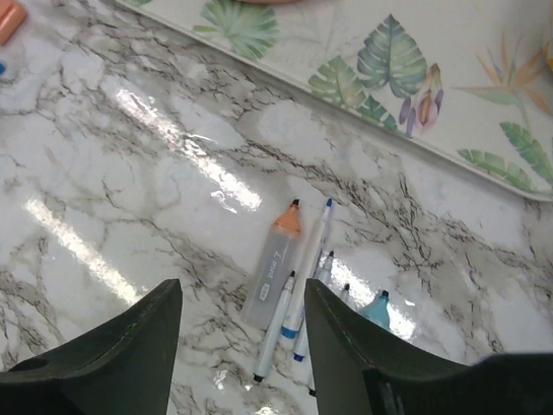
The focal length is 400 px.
**Please find the distance between the tray at x=441, y=67 and the gripper's fingertips.**
About 10.9 in

**what's the forward distance to the white pen at x=263, y=363 from the fingertips along the gripper's axis**
About 1.6 in

**how far is the white pen at x=263, y=363 off the gripper centerline, left or right?**
Right by 0.4 in

**Is the gap between the fingertips and the orange cap at x=6, y=13 smaller than 20 in?**
Yes

